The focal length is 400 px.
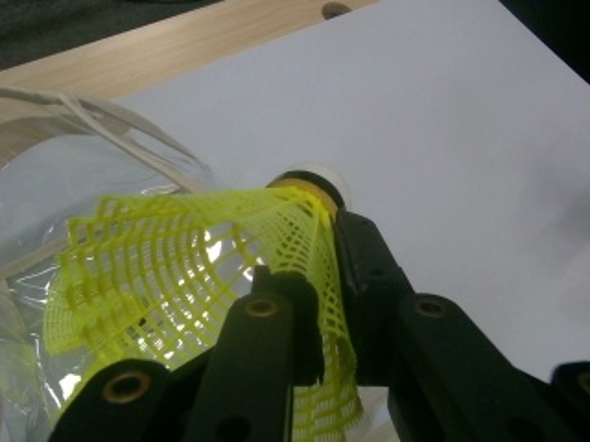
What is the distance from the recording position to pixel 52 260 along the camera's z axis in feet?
1.089

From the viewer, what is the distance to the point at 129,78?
17.63 inches

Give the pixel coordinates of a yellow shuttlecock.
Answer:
(198,277)

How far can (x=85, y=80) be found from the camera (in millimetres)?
435

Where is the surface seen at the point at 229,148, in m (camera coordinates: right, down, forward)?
(-0.069, -0.077, 0.422)

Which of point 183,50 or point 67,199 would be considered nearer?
point 67,199

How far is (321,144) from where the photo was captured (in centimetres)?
44.9

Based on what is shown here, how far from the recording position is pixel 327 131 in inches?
18.01

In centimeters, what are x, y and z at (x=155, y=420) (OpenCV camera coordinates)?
(-1.9, 2.7, 5.4)

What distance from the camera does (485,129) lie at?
513 millimetres

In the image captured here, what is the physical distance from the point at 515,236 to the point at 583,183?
0.477 feet

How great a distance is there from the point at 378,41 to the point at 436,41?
0.089m

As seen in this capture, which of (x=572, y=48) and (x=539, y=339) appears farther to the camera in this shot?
(x=572, y=48)

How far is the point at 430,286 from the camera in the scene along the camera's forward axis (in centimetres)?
40.8

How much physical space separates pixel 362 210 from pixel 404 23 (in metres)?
0.312

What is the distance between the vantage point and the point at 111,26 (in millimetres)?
1263

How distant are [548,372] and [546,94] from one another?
381 millimetres

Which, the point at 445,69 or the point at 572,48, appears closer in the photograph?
the point at 445,69
